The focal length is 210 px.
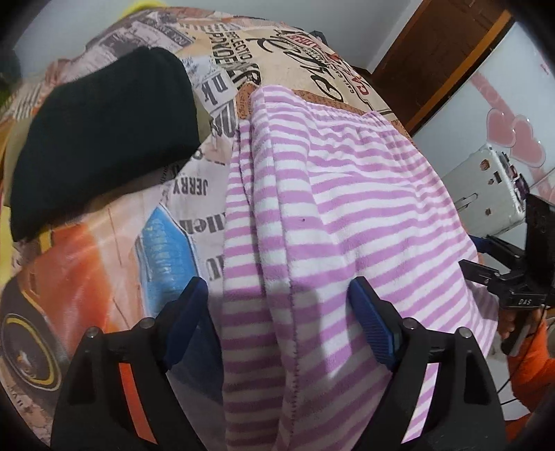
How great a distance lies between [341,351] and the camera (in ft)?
0.293

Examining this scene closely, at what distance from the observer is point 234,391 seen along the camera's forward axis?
8.5 centimetres

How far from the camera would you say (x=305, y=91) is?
24.5 cm

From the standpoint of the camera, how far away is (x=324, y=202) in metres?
0.131

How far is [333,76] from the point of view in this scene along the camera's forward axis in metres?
0.299

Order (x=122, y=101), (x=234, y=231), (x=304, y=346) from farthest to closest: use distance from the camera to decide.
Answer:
(x=122, y=101), (x=234, y=231), (x=304, y=346)

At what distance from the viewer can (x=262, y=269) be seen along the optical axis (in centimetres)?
11.0

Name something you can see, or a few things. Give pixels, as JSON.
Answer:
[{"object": "white appliance", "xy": [486, 187]}, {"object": "wooden door", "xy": [441, 52]}, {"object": "folded black garment", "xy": [101, 135]}]

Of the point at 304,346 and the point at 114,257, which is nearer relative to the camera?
the point at 304,346

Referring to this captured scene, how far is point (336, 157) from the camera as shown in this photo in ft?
0.524

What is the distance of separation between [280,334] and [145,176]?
0.180 meters

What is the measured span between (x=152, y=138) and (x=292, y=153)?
0.410 ft

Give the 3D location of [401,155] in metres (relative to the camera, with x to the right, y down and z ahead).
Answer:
(0.131, -0.073, 0.191)

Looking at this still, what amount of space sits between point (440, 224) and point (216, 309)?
7.86 inches

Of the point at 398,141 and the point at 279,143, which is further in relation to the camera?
the point at 398,141

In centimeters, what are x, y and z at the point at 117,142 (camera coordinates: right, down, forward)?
(-14.4, -7.2, 13.9)

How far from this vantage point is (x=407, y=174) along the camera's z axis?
18.3cm
